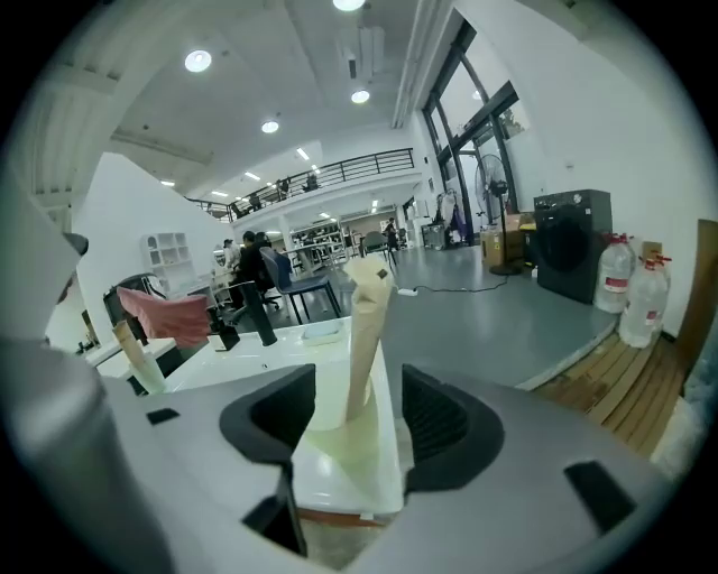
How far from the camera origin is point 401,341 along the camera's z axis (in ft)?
3.47

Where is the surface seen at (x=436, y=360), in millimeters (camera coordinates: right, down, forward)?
(422, 414, 825)

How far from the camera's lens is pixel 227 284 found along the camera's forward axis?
344.5 cm

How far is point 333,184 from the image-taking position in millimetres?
5186

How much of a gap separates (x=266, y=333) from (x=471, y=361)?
93.2 centimetres

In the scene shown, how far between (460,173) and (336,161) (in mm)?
4200

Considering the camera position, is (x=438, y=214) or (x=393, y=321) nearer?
(x=393, y=321)

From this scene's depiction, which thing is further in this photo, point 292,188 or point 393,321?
point 292,188

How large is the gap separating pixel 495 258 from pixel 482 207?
194.0 cm

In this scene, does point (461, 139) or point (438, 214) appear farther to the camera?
point (438, 214)

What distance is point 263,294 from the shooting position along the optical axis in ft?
7.80

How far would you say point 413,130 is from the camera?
4183mm

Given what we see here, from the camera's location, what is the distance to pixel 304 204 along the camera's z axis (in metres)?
5.46

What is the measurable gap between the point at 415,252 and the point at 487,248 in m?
2.40

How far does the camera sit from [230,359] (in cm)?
38.7

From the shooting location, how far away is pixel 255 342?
44.5cm

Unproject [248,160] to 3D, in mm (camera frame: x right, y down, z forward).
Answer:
(-4461, -4986, 5204)
